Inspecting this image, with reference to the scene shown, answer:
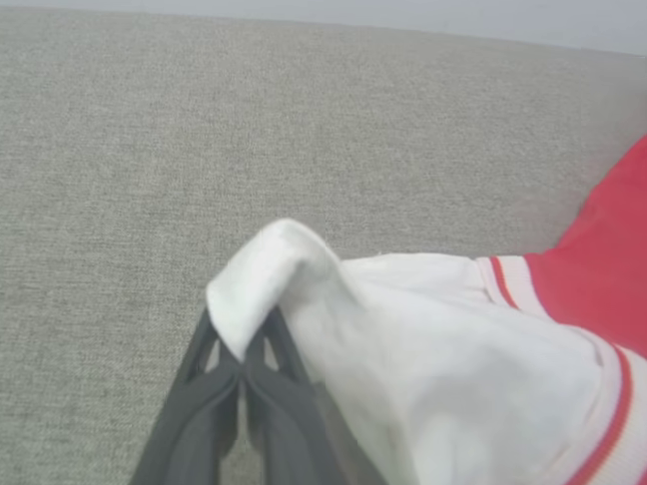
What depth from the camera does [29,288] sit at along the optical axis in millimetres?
165

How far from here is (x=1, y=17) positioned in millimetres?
341

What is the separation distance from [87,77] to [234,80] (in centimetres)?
8.7

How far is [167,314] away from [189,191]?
67 millimetres

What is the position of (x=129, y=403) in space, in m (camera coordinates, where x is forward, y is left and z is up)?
(0.145, 0.061, -0.051)

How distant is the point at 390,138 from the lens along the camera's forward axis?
26.8 centimetres

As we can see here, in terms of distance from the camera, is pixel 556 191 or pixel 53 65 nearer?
pixel 556 191

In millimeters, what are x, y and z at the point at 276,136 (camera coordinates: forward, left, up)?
(254, 24, 55)

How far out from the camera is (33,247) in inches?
6.99

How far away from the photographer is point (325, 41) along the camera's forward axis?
0.364m

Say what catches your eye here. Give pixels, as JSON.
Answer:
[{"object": "white sleeve", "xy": [452, 357]}]

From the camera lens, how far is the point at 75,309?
163mm

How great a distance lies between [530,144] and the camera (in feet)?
0.935

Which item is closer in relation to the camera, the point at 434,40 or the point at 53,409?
the point at 53,409

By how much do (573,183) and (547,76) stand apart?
5.43 inches

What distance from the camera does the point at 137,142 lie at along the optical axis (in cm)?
23.5

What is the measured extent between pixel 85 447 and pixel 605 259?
0.220 metres

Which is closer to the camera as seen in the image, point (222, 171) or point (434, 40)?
point (222, 171)
